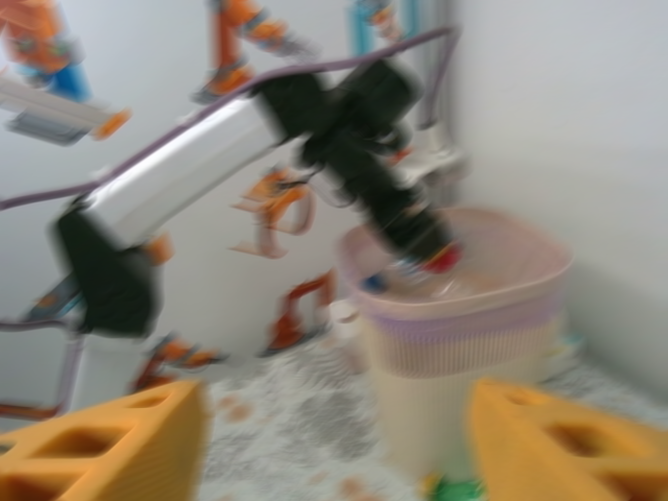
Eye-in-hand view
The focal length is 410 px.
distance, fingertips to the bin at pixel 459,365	37.9 centimeters
